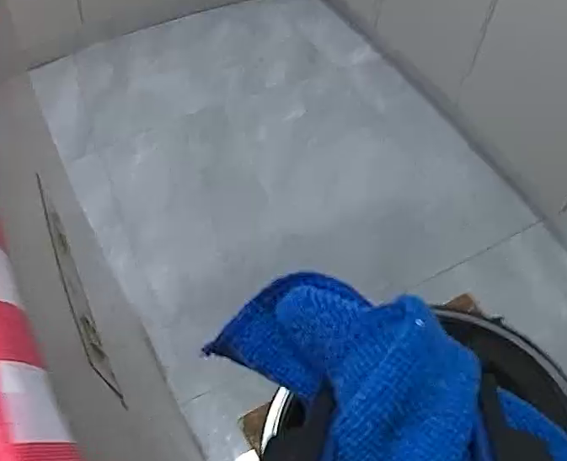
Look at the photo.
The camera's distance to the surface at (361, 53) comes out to 1674 mm.
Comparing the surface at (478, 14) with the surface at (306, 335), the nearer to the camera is the surface at (306, 335).
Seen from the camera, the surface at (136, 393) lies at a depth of 459 mm.
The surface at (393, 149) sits 1411 mm from the camera.
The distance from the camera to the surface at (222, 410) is 995 mm.
